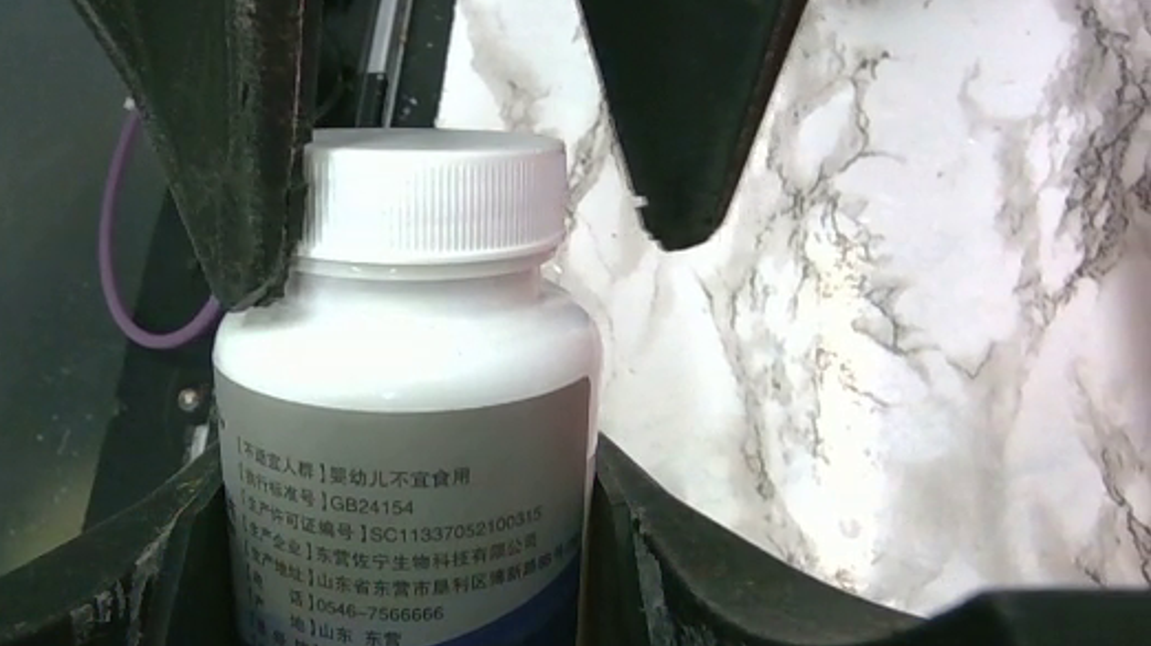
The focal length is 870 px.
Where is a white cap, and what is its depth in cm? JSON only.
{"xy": [400, 197], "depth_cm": 8.9}
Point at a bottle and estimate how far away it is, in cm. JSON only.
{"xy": [406, 406], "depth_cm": 9.1}
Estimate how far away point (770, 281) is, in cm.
38.7
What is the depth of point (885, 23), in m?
0.410
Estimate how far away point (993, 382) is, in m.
0.346
